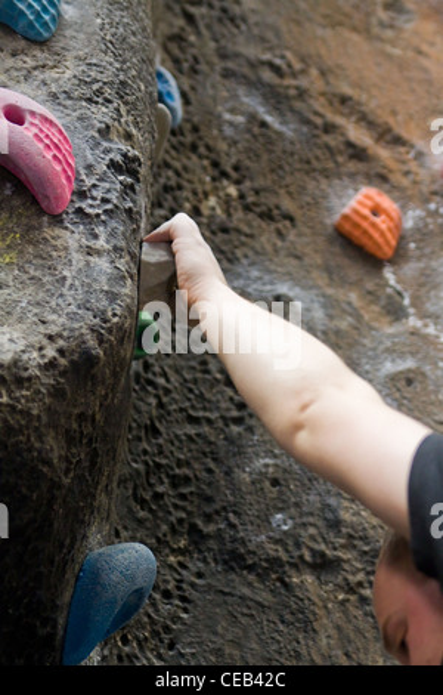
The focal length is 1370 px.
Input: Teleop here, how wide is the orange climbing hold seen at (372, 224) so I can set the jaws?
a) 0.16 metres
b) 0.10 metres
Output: b
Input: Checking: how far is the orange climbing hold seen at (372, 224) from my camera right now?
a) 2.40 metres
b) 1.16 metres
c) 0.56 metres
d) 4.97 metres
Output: a
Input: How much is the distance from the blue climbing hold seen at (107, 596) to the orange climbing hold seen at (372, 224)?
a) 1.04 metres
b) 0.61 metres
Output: a
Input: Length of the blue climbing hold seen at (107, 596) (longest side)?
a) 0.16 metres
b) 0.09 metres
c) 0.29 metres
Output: a
